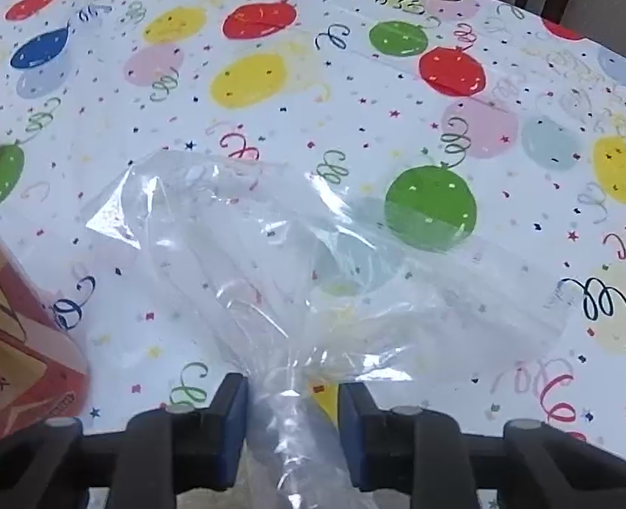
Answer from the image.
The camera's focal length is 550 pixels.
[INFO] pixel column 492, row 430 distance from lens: 8 inches
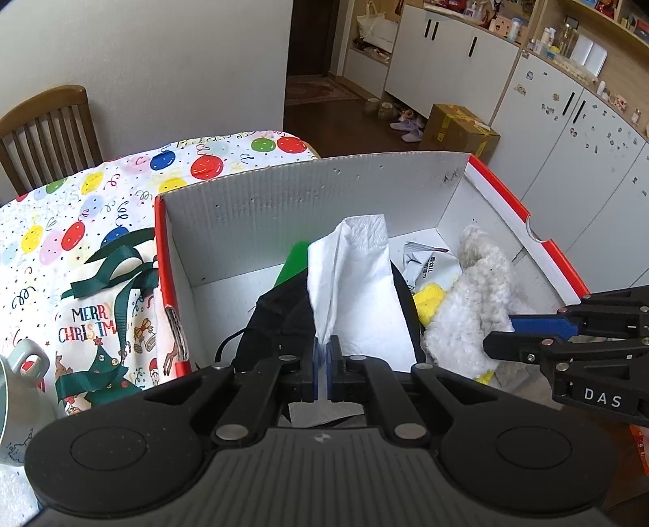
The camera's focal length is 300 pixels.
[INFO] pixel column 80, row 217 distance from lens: 11 inches
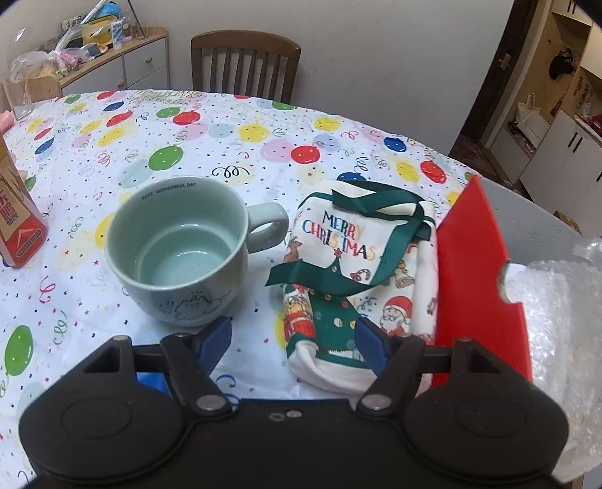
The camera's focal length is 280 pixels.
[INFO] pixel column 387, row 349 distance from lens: 4 inches
